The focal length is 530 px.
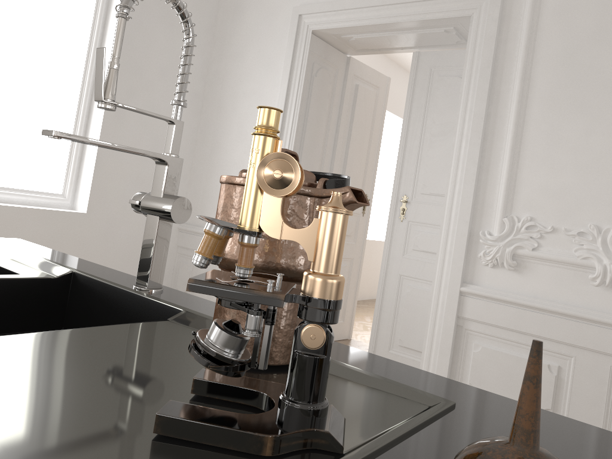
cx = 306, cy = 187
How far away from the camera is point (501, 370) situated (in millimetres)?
2847

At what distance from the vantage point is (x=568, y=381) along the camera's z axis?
2673 millimetres

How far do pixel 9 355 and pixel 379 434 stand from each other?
41 centimetres

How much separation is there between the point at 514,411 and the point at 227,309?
0.37m

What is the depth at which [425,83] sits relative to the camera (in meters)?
3.96

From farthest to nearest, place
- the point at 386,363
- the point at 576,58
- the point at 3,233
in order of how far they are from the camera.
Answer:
the point at 3,233 > the point at 576,58 > the point at 386,363

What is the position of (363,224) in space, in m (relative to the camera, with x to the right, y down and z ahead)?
(0.51, 0.33, 4.76)

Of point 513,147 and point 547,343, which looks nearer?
point 547,343

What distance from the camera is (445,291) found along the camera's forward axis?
308 centimetres

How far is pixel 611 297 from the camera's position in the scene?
261 centimetres

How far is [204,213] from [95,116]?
1.12 metres

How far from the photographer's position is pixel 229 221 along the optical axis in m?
0.67

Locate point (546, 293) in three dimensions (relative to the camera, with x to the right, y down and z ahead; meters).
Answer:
(1.27, 0.56, 2.79)

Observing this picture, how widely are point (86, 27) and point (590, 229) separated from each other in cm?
356

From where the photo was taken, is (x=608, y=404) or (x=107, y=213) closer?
(x=608, y=404)

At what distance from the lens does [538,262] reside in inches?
111

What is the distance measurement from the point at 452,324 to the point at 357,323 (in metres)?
2.63

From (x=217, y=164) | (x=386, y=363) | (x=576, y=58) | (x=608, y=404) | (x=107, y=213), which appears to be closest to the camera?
(x=386, y=363)

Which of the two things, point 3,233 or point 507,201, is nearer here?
point 507,201

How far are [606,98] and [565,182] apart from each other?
476mm

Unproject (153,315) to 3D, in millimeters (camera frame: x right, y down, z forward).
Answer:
(-267, 226, 926)

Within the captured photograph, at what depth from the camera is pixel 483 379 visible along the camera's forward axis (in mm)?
2894

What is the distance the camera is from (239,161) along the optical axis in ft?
13.7
